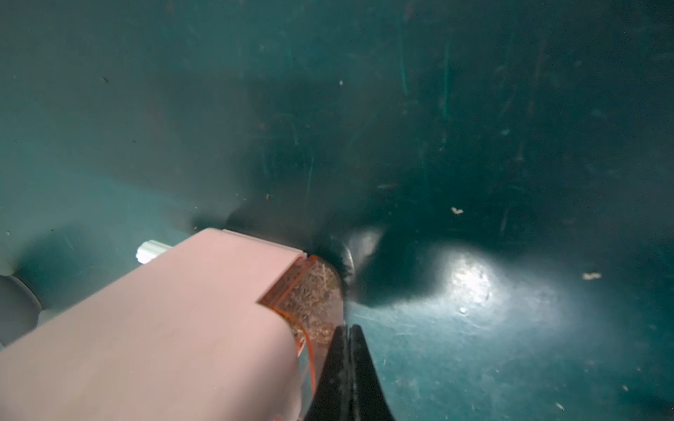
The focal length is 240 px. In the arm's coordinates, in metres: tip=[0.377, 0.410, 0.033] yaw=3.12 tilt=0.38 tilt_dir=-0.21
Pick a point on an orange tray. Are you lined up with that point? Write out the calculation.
Orange tray: pixel (310, 291)
Spot straight below the gripper: (352, 314)
Error right in the picture ≈ -0.011 m
Error up in the picture ≈ 0.022 m
Picture right, in the arm's axes = (cos(yaw), sin(yaw)) = (cos(3.12), sin(3.12)) = (-1.000, 0.022)
Picture up, in the arm's axes = (-sin(yaw), cos(yaw)) = (-0.022, -1.000)
Move = error right × picture right + error up × picture up = -0.011 × (-1.000, 0.022) + 0.022 × (-0.022, -1.000) = (0.011, -0.022) m
Goal = tip + move = (0.377, 0.410) + (0.011, -0.022) = (0.388, 0.388) m
Length of the move = √(0.011² + (-0.022)²) = 0.025 m
Lined up (within 0.02 m)? 0.025 ≥ 0.02, so no
